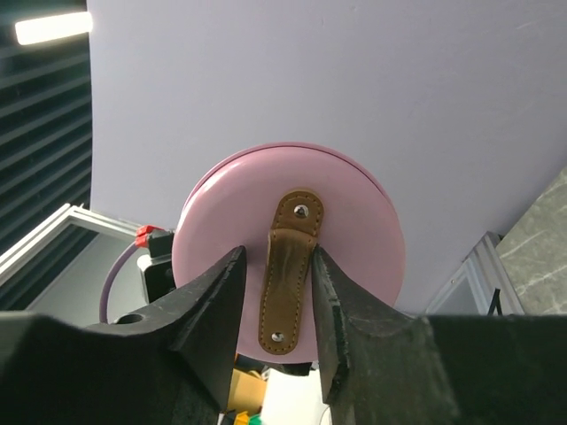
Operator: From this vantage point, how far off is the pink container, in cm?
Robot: ~14.1 cm
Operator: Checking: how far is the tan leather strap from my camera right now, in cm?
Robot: ~13.9 cm
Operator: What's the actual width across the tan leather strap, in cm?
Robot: ~1.7 cm
